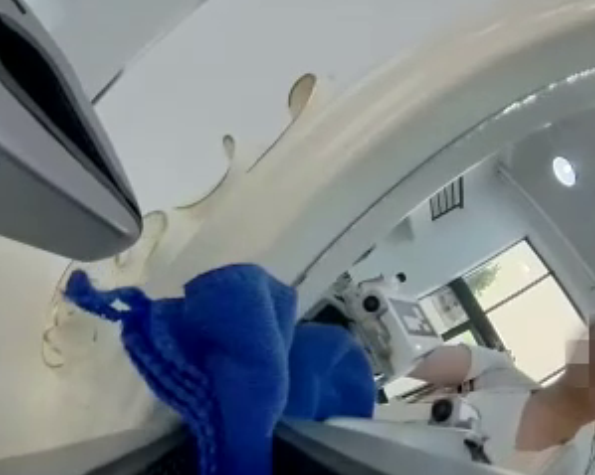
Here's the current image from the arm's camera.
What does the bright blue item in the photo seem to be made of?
It seems to be made of soft fabric.
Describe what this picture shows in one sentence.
A gripper holds a blue cloth next to a mirror with an ornate cream frame, which reflects a person in white, some equipment and a bright window.
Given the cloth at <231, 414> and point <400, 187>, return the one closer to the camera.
the cloth at <231, 414>
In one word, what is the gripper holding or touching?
Cloth
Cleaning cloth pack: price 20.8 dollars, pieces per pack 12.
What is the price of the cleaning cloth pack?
The pack costs 20.8 dollars.
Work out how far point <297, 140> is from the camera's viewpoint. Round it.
approximately 6 inches
